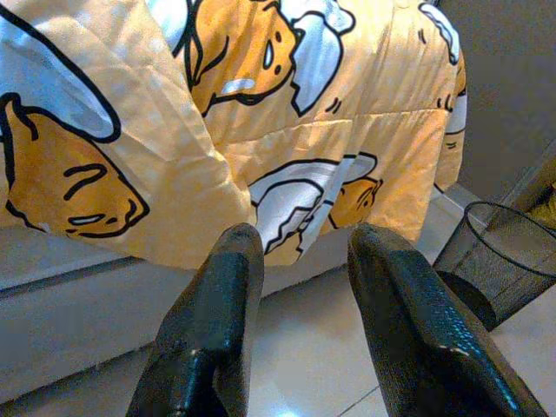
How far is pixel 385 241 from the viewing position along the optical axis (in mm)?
83

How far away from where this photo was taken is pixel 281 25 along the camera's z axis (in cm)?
38.8

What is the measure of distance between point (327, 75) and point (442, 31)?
280 millimetres

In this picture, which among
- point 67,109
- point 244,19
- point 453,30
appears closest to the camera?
point 67,109

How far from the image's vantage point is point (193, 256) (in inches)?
16.57

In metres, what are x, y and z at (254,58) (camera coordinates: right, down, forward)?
(-0.026, -0.154, 0.372)

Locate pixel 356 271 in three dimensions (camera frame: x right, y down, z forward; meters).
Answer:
(0.021, 0.018, 0.097)

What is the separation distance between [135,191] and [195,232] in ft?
0.280

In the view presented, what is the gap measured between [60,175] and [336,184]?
36.6 cm

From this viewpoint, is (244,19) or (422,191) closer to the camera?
(244,19)

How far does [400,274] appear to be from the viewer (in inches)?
2.77

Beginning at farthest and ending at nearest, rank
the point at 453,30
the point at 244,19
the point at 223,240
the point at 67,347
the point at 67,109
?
the point at 453,30 → the point at 67,347 → the point at 244,19 → the point at 67,109 → the point at 223,240

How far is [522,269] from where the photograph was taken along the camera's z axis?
72.2 centimetres

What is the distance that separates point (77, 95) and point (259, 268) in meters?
0.255

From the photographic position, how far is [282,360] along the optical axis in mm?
689

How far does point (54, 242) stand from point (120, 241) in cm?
7.2

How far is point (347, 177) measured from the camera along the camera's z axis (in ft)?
1.908

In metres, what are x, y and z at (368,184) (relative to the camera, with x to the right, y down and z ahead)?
(0.158, -0.036, 0.625)

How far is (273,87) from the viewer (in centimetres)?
39.0

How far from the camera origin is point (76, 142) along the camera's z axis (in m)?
0.294

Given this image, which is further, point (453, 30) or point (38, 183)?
point (453, 30)

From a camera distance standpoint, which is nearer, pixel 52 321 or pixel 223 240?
pixel 223 240

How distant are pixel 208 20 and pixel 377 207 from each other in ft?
1.544
